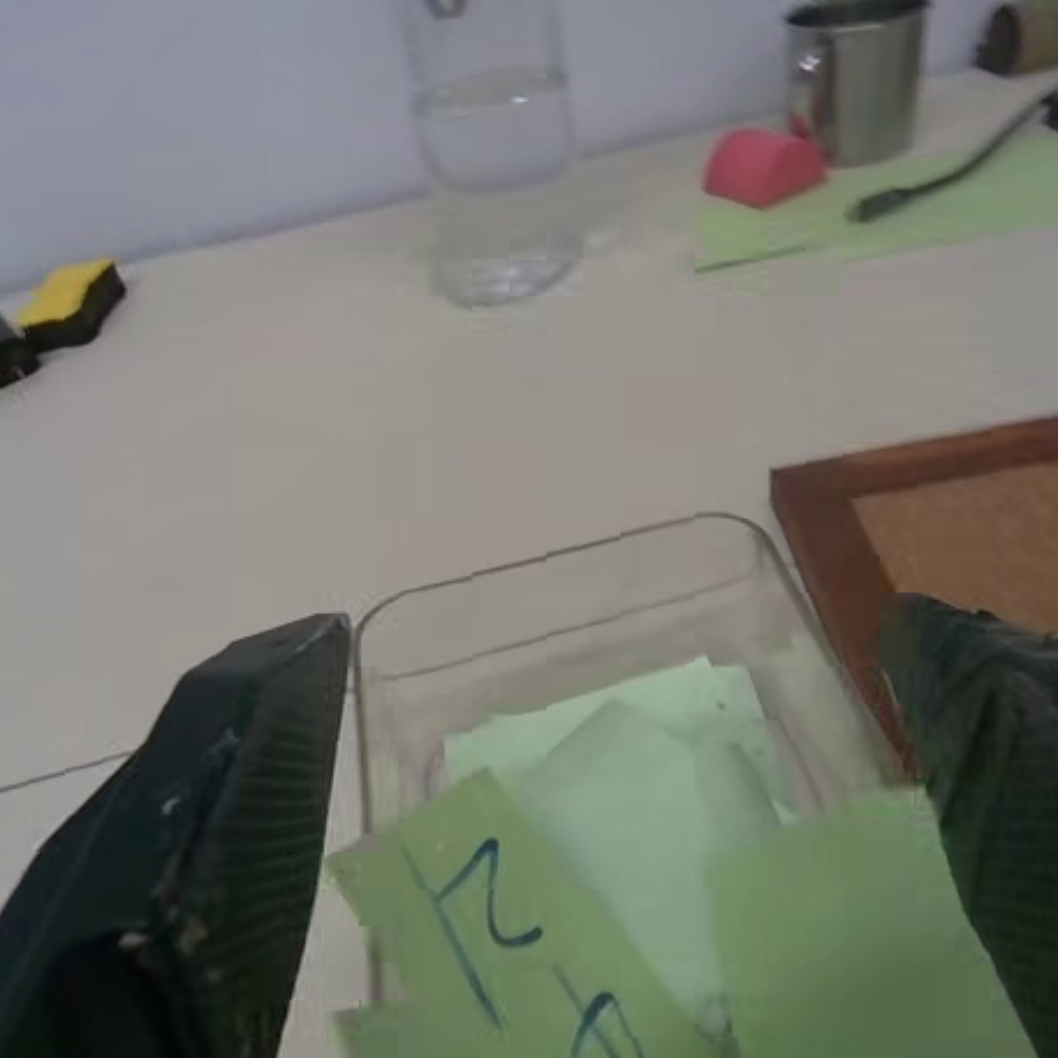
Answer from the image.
- the red pushpin at (760,167) - width (metres): 0.059
- viewer distance to the green note at (512,961) (metres): 0.171
- depth at the red pushpin at (760,167) (metres): 0.466
